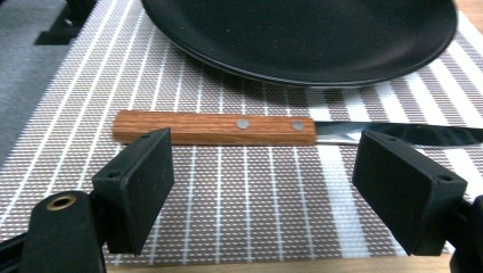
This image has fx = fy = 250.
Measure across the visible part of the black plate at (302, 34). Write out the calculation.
True size ≈ 15.0 cm
Opposite edges: (174, 43), (449, 43)
Apparent size = 449 − 174 = 275 px
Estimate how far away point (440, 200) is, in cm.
6.2
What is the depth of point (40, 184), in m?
0.111
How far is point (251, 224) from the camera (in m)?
0.105
